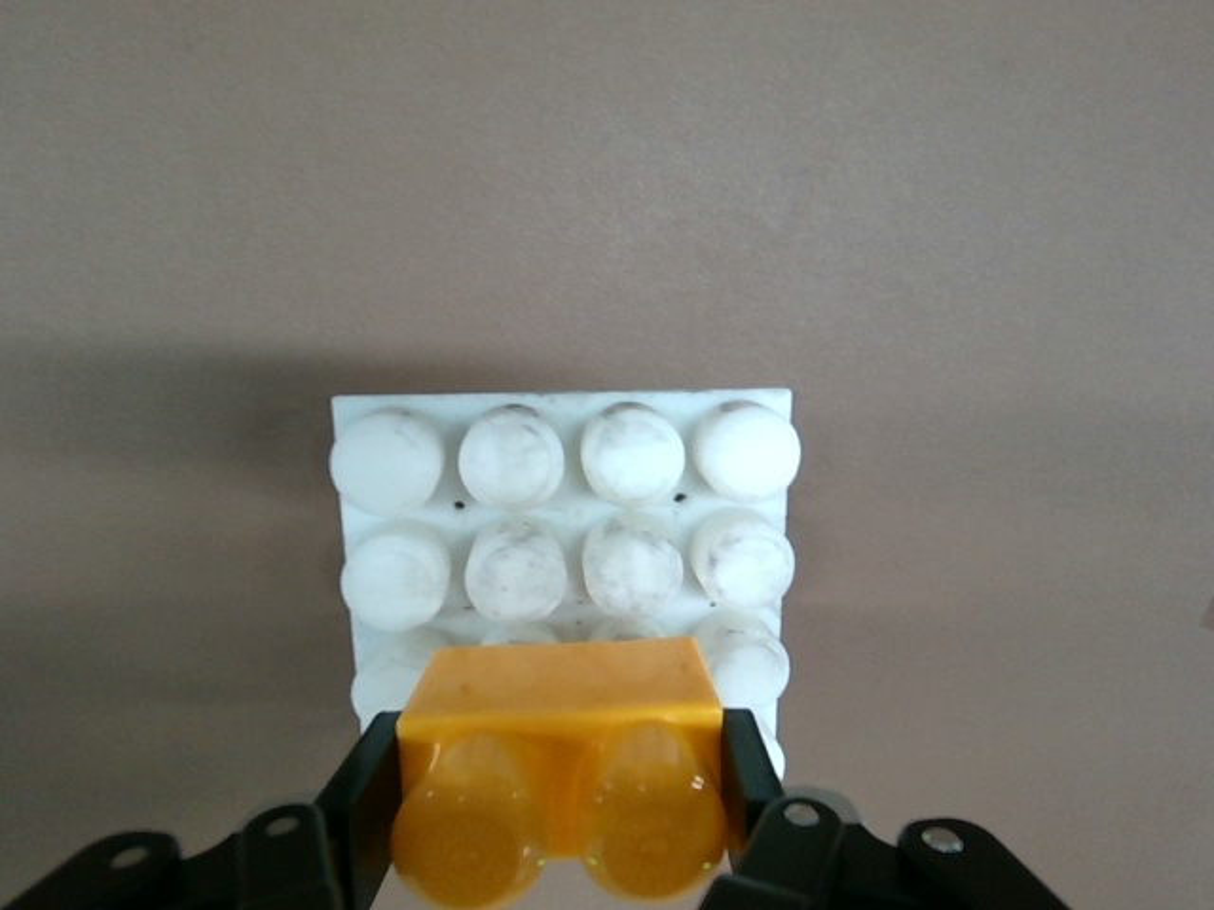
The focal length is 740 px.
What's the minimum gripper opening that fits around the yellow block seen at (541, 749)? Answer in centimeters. 6.0
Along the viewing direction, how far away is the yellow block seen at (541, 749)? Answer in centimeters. 13.7
